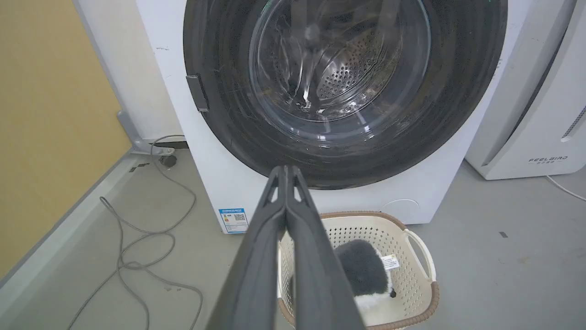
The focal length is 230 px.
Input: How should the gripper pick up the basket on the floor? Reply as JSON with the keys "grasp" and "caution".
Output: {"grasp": "hold it by the rim or a side handle", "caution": "lift slowly and keep it level so the contents stay inside"}
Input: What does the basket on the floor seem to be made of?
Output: Light-coloured plastic
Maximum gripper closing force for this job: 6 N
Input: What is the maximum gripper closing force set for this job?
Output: 6 N
Input: Farther one, the surface at (417, 221) or the surface at (373, 275)?
Output: surface at (417, 221)
Input: how far apart the surface at (84, 179) and the yellow wall panel at (45, 115)
[m]
Output: 0.250
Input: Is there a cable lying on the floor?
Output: Yes, a grey cable lies loosely on the floor at the left.
